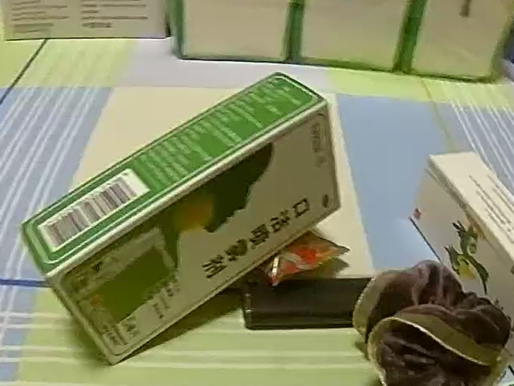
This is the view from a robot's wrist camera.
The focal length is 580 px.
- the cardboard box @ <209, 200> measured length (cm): 11.3
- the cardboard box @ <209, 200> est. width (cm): 6.1
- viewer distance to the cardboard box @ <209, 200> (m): 0.193
